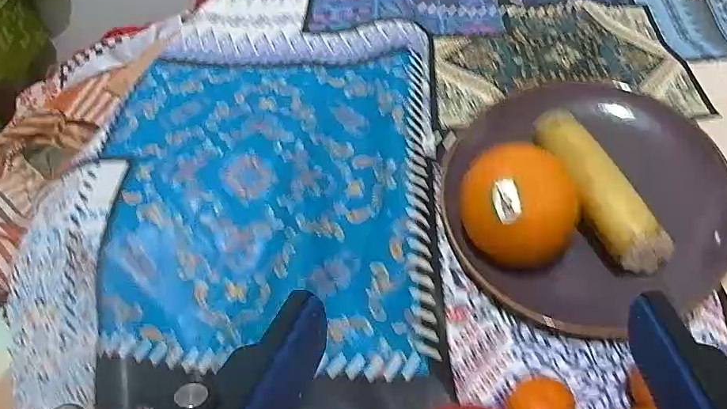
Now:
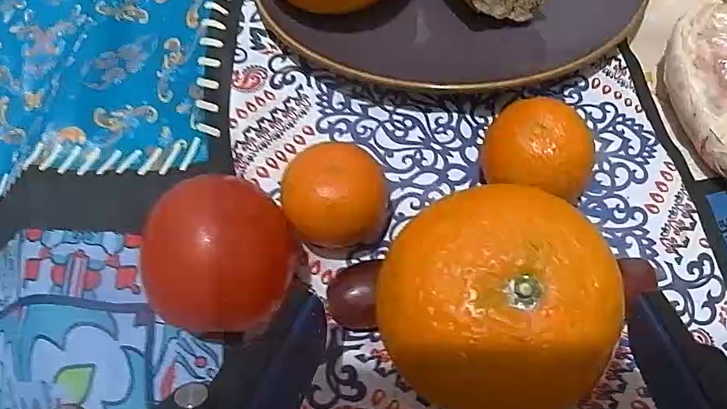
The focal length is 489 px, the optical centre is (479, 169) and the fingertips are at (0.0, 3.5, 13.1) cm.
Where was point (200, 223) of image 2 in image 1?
out of view
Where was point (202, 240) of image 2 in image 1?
out of view
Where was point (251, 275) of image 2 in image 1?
out of view
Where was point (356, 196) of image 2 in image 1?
out of view
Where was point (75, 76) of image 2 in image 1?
[289, 285]
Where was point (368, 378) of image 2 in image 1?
out of view
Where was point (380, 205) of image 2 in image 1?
out of view
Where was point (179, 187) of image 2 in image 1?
out of view
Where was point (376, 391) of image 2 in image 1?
out of view
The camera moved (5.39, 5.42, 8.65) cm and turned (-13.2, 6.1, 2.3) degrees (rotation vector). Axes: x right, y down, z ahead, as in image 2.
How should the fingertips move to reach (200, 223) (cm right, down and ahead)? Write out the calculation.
Same point in image 1: out of view, so can't triangulate
Estimated depth: about 11.4 cm
Right of the camera: about -7.4 cm
Down from the camera: about 1.4 cm
Offset = (right, down, depth) - fingertips = (-7.4, 1.4, 11.4) - (0.0, 3.5, 13.1) = (-7.4, -2.1, -1.7) cm
Between the fingers? no
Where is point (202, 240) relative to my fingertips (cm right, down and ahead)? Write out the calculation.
Same point in image 1: out of view, so can't triangulate
Estimated depth: about 11.2 cm
Right of the camera: about -7.3 cm
Down from the camera: about 1.8 cm
Offset = (right, down, depth) - fingertips = (-7.3, 1.8, 11.2) - (0.0, 3.5, 13.1) = (-7.3, -1.7, -1.9) cm
Between the fingers? no
